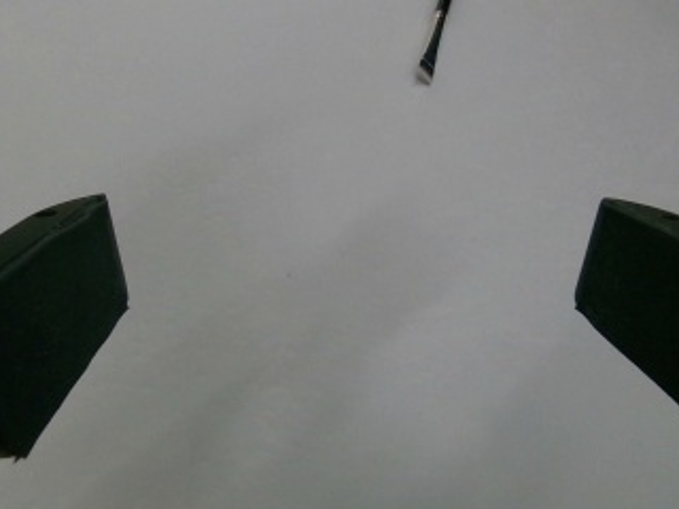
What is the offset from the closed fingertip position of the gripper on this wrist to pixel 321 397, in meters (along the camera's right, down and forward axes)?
(-0.008, 0.055, 0.053)

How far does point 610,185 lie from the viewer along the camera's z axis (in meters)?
0.22

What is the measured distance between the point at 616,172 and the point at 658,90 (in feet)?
0.23

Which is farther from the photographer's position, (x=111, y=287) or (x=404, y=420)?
(x=404, y=420)

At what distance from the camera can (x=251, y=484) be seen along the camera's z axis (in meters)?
0.15

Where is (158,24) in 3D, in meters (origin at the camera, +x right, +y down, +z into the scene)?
(-0.091, -0.116, 0.227)

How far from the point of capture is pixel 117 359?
6.18 inches

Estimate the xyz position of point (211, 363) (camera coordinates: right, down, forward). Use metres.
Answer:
(-0.045, 0.039, 0.161)

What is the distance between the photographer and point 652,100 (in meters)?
0.25

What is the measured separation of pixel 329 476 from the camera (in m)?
0.15

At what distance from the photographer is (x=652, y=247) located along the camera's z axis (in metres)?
0.08

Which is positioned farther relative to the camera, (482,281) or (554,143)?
(554,143)

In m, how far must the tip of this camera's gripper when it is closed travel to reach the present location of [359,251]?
0.08

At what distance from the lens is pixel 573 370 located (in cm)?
17.7

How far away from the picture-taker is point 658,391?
0.583ft

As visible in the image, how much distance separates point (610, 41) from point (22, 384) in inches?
12.34

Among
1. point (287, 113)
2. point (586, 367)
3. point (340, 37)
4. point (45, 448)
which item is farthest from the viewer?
point (340, 37)

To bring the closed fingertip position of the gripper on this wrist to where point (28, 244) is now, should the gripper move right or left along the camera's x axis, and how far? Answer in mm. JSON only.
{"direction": "left", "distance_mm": 47}

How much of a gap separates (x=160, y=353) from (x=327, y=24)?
18.5 centimetres

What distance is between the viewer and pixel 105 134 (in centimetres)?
19.6

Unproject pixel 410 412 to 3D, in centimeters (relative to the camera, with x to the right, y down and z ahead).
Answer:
(2.5, 5.6, 16.3)

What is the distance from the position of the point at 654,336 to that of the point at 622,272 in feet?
0.04

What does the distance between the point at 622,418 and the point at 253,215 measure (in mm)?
160

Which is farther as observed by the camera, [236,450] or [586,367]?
[586,367]

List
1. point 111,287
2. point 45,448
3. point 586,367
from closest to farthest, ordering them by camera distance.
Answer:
1. point 111,287
2. point 45,448
3. point 586,367

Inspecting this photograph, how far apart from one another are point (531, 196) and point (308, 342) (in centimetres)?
12.1

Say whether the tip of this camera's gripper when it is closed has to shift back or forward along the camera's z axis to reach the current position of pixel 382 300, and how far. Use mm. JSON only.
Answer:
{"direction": "forward", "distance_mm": 72}
